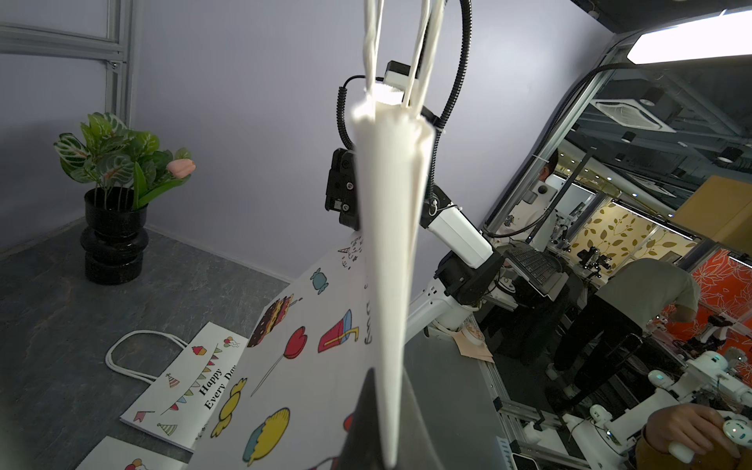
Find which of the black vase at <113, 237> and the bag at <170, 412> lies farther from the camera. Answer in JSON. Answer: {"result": "black vase"}
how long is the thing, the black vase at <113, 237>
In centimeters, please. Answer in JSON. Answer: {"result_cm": 19.5}
